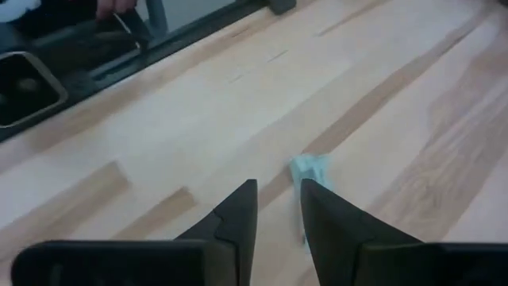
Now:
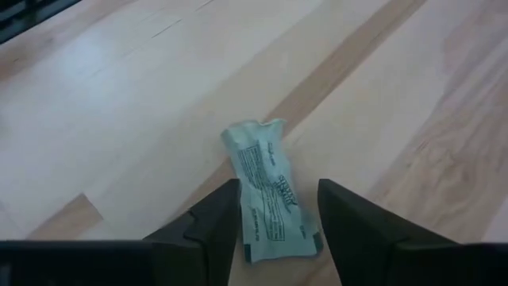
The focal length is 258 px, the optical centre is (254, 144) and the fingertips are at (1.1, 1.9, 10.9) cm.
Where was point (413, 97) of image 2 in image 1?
[406, 144]
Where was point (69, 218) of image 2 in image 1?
[174, 203]
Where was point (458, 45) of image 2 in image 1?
[439, 110]
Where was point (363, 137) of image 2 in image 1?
[371, 169]
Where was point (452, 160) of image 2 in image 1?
[427, 189]
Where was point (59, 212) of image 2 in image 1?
[169, 197]
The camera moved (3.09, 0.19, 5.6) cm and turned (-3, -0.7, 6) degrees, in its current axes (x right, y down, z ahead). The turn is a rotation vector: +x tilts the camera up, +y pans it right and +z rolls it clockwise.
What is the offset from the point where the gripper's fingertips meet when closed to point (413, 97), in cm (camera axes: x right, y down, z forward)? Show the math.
In image 1: (406, 144)
Lens distortion: small, but the shift is too small to rely on once the turn is undone
Estimated depth ≈ 12.8 cm
Right of the camera = (x - centre x) · depth / focal length = (413 - 254) · 12.8 / 258 = 7.9 cm
Down from the camera = (y - centre y) · depth / focal length = (97 - 144) · 12.8 / 258 = -2.3 cm
Offset = (right, down, depth) - fingertips = (7.9, -2.3, 12.8) - (1.1, 1.9, 10.9) = (6.8, -4.2, 1.9) cm
Would closing now pinch that exact spot? no
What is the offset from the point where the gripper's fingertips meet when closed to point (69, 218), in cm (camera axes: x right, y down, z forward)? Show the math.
In image 1: (174, 203)
Lens distortion: small
Without the rotation = (174, 203) rotated by (3, 0.7, -6) degrees = (184, 196)
Shift in x = 184 - 69 = 115 px
Pixels from centre = 184 - 254 = -70 px
Depth = (focal length · move right - pixels from centre · move ahead) / shift = (258 · 3.09 - (-70) · 5.6) / 115 = (797.22 - (-392)) / 115 = 1189.22 / 115 = 10.3 cm
Right of the camera = (x - centre x) · depth / focal length = (69 - 254) · 10.3 / 258 = -7.4 cm
Down from the camera = (y - centre y) · depth / focal length = (218 - 144) · 10.3 / 258 = 3.0 cm
Offset = (right, down, depth) - fingertips = (-7.4, 3.0, 10.3) - (1.1, 1.9, 10.9) = (-8.5, 1.1, -0.6) cm
Would closing now pinch that exact spot? no
